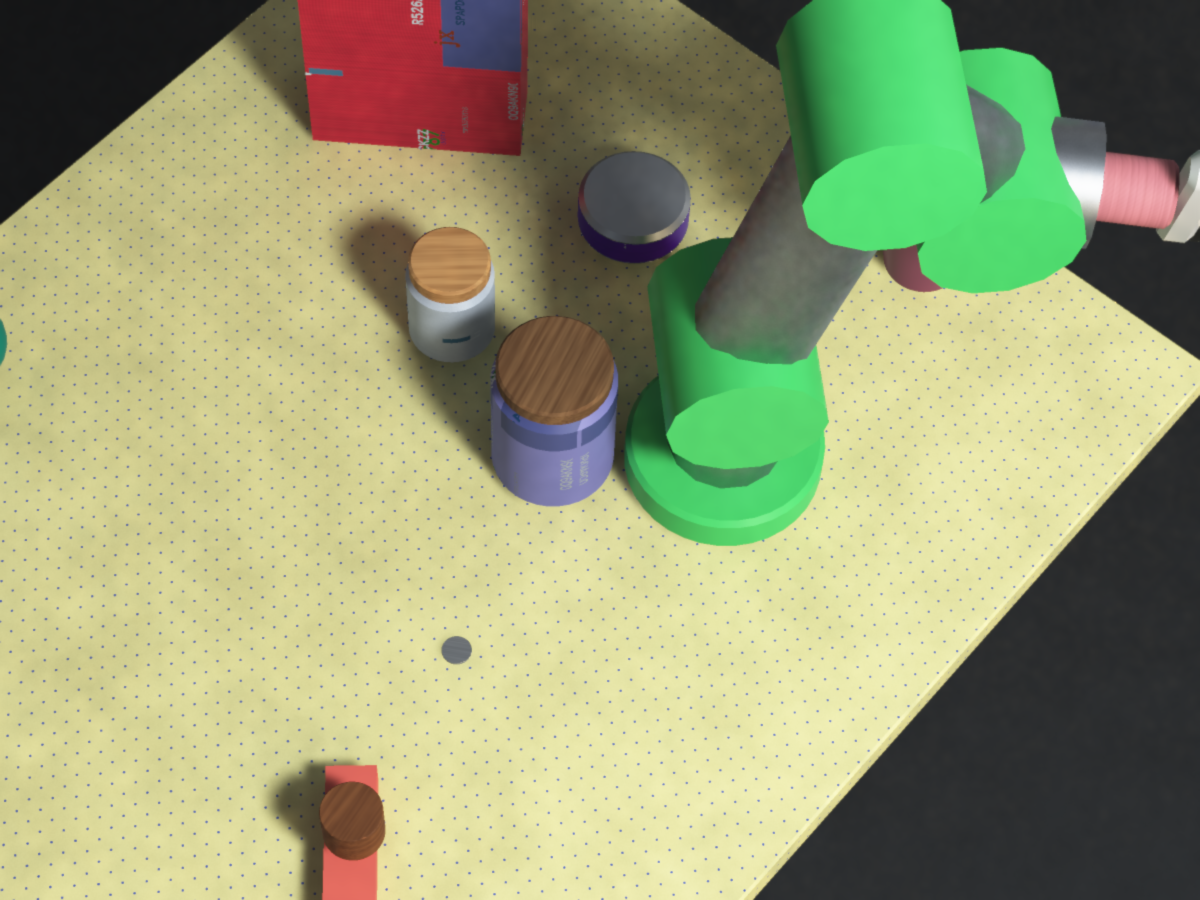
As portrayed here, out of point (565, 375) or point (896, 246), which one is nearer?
point (896, 246)

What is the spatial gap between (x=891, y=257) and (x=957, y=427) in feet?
0.458

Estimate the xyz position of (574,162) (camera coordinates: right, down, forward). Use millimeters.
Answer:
(-20, -223, 2128)

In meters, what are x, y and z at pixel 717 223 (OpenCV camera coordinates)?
(0.090, -0.173, 2.103)

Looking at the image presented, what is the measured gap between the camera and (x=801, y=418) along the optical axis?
1836 mm

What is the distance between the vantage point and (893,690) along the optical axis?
1.913 metres

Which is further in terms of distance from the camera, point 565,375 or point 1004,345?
point 1004,345

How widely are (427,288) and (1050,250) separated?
0.451 metres

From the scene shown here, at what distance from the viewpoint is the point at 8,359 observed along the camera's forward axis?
2.027 metres

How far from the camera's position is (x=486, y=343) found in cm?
203.1

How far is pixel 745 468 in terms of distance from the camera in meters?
1.927

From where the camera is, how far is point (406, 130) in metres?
2.110

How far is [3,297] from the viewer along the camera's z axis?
2053 millimetres

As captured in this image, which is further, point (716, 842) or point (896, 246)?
point (716, 842)

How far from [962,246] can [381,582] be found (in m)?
0.482

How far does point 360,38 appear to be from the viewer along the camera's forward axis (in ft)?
6.613

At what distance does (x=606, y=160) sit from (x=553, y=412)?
0.971 ft

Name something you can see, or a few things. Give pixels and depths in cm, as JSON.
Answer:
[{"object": "jar", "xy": [553, 411], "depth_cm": 186.7}, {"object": "cylinder", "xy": [352, 820], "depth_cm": 178.9}]
